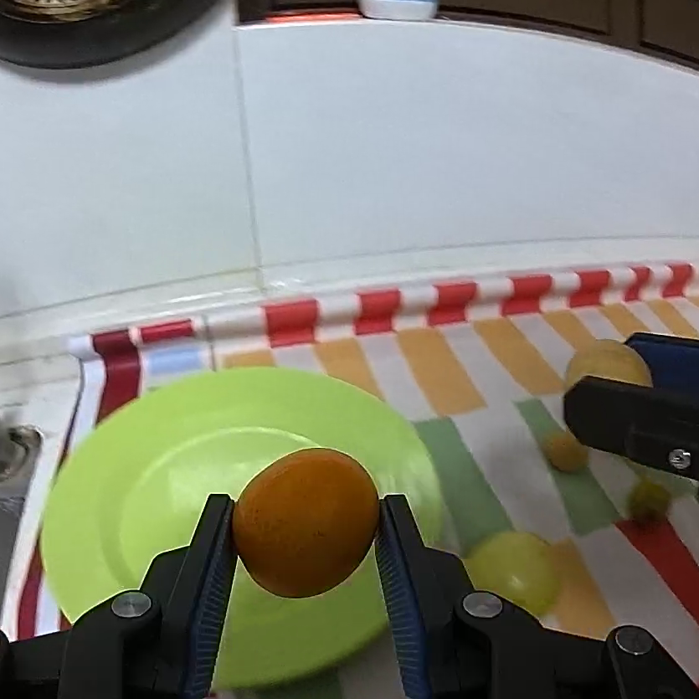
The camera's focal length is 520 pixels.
The green plate at column 161, row 480 is staying where it is; to get the orange at column 305, row 534 there, must it go farther from the camera or closer to it?
Answer: Farther
The green plate at column 161, row 480 stays put; if you carried the orange at column 305, row 534 there, would you move it right or left across the image?
Answer: Left
Considering the gripper fingers open to 2cm, is the orange at column 305, row 534 too wide to fit between them? Reply YES or NO.
Answer: YES
